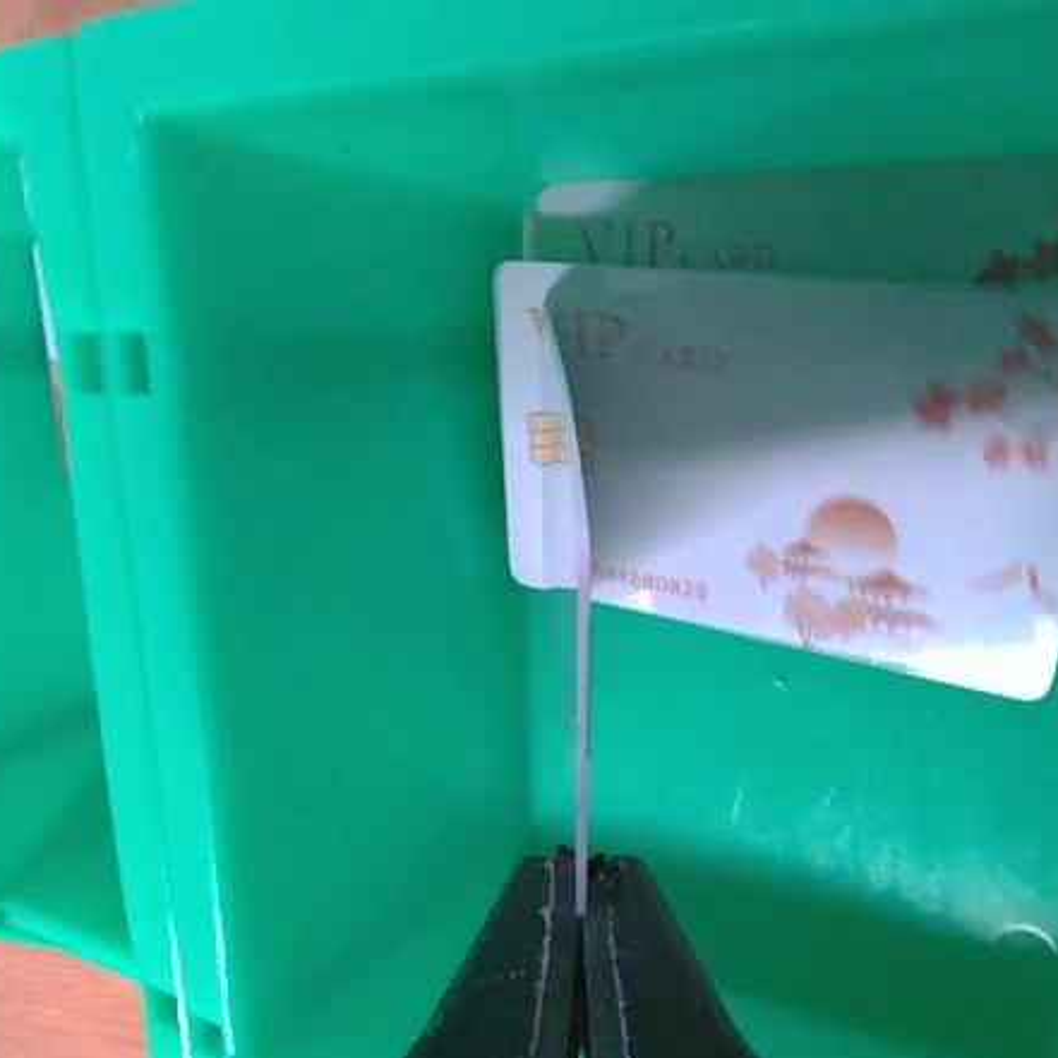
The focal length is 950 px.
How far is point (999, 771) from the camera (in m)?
0.146
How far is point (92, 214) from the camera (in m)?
0.101
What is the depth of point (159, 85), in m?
0.093
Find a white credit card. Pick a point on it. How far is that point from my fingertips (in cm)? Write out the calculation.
Where the fingertips would meet: pixel (580, 903), depth: about 9.5 cm
White credit card: pixel (838, 469), depth: about 12.9 cm
Ahead = object depth - fingertip depth = 12.9 - 9.5 = 3.4 cm
Right of the fingertips: about 3.6 cm
Down from the fingertips: about -4.7 cm
Distance = sqrt(ahead^2 + right^2 + down^2) = sqrt(3.4^2 + 3.6^2 + (-4.7)^2) = 6.8 cm
